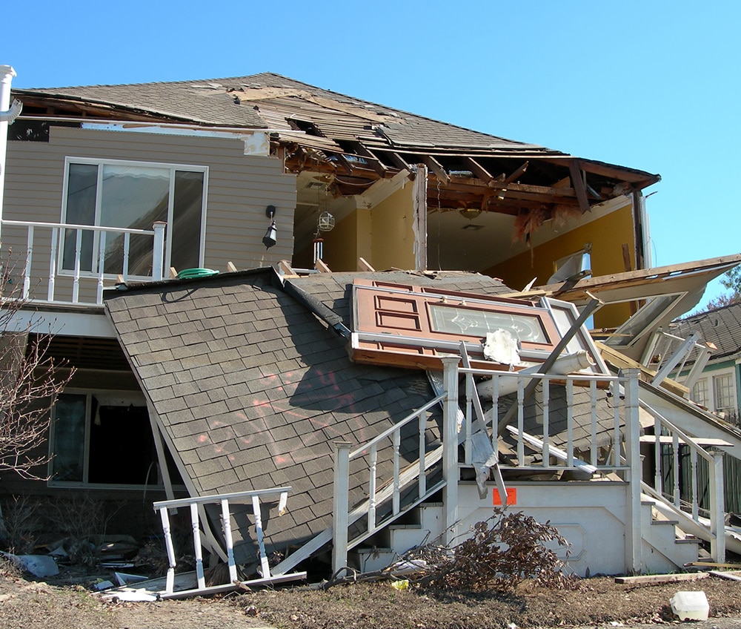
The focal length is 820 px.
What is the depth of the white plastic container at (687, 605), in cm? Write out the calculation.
Endpoints: (670, 605), (709, 605)
Real size ≈ 27.1 cm
Size in pixels = 709 − 670 = 39 px
Distance = focal length × real size ÷ size in pixels = 820 × 27.1 ÷ 39 = 569.8 cm
